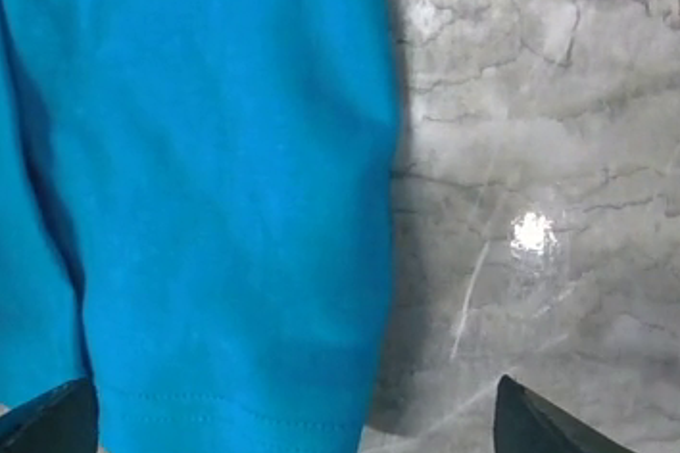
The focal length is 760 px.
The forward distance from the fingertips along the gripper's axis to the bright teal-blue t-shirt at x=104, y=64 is 97 mm.
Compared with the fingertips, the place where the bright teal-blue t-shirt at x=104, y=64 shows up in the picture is higher.
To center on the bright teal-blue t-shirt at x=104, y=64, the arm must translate left.
